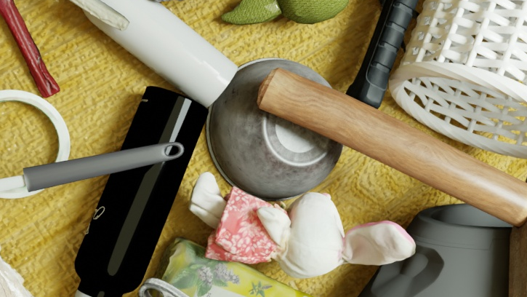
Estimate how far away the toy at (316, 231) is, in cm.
61.2
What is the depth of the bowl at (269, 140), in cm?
64.6
